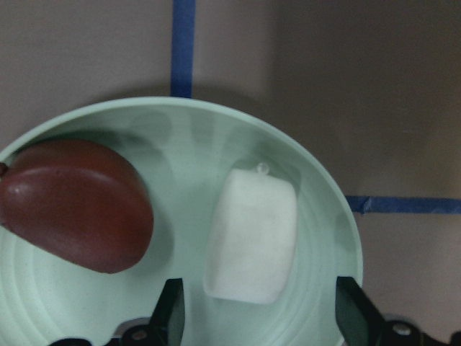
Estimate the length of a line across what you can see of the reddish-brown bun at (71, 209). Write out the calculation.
True size ≈ 4.7 cm
Edge pixels: (52, 254), (101, 145)
Size in pixels = √((101 − 52)² + (254 − 145)²) = 120 px
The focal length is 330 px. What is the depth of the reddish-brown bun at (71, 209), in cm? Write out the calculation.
Distance = focal length × true size ÷ size in pixels = 330 × 4.7 ÷ 120 = 12.9 cm
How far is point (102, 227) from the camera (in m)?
0.132
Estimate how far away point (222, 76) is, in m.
0.160
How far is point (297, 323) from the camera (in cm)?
19.9
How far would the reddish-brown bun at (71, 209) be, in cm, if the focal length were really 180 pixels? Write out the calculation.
Distance = focal length × true size ÷ size in pixels = 180 × 4.7 ÷ 120 = 7.0 cm
